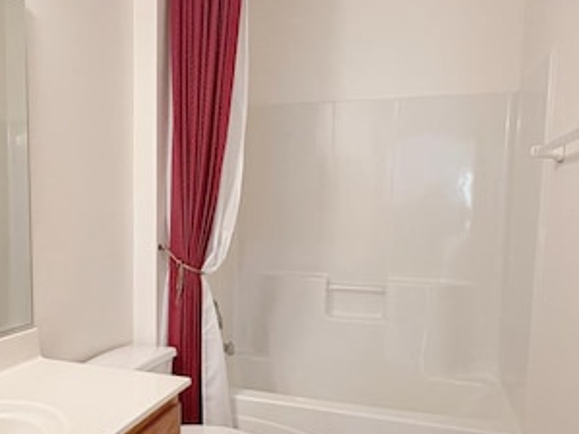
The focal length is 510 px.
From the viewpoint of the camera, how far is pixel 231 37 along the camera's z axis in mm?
2020

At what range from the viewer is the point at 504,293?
8.51 feet

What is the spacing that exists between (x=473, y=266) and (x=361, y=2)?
1456mm

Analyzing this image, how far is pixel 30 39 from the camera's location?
1.44 meters

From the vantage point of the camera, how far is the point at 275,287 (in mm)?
2935

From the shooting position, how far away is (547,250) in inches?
73.9

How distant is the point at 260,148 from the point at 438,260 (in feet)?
3.72

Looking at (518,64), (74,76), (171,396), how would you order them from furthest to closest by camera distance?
(518,64) > (74,76) > (171,396)

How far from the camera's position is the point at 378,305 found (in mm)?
2809

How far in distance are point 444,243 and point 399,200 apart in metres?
0.31

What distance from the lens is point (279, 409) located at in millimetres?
2133

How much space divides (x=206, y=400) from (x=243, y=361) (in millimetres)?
872

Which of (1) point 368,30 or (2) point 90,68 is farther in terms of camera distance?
(1) point 368,30

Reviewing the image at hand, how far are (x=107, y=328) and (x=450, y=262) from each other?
5.68ft

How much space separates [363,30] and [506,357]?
1.76 m

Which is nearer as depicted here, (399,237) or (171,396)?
(171,396)

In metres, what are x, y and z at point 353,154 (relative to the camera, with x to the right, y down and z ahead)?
(0.32, -0.32, 2.84)

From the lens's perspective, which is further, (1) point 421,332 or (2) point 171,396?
(1) point 421,332

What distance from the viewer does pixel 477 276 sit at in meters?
2.67

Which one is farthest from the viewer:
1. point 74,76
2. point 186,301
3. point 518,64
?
point 518,64

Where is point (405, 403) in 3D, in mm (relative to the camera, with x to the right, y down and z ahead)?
(580, 979, 2679)

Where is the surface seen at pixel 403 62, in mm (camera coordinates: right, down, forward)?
(550, -762, 2762)

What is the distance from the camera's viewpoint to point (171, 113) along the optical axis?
6.76 feet
